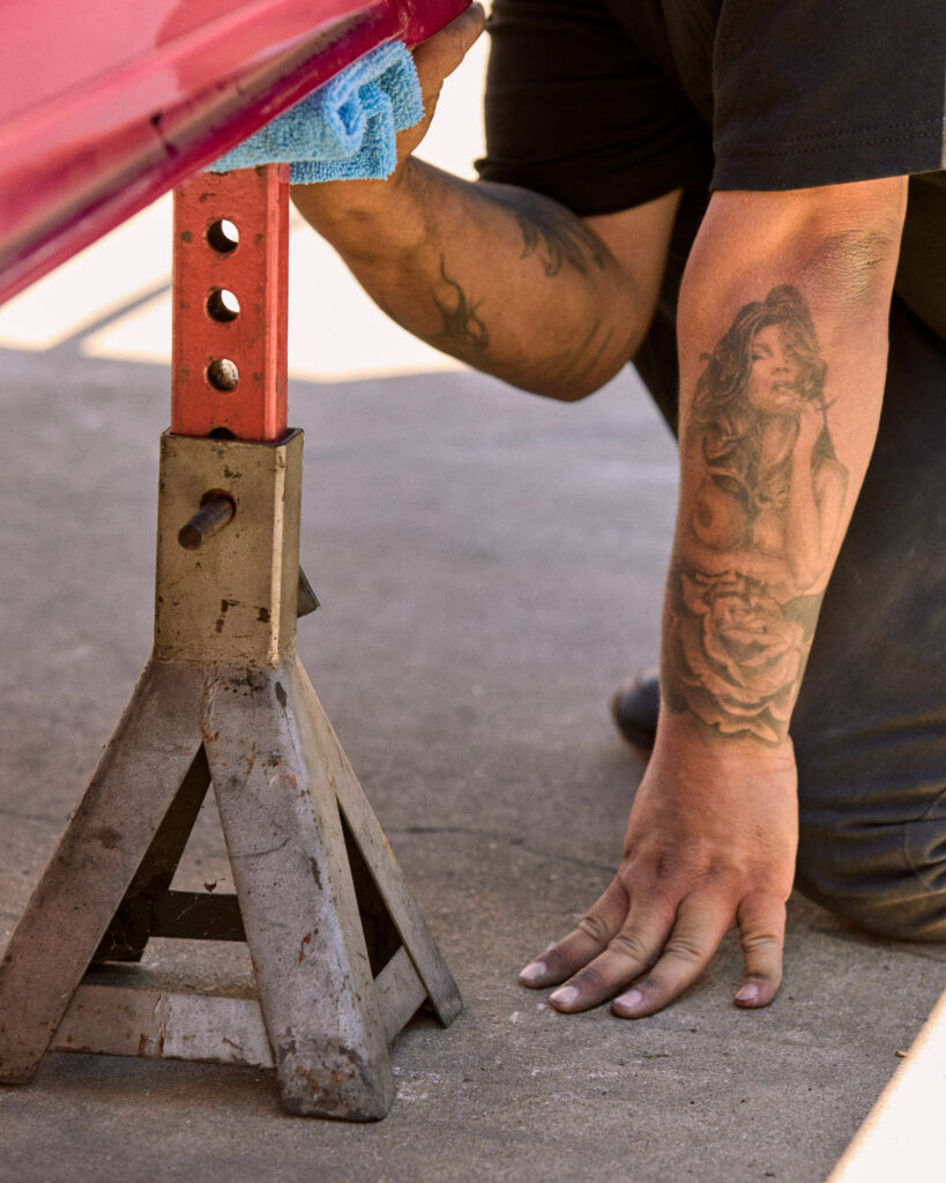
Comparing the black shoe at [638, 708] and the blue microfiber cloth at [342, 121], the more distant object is the black shoe.
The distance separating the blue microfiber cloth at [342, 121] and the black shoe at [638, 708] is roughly 0.814 metres.
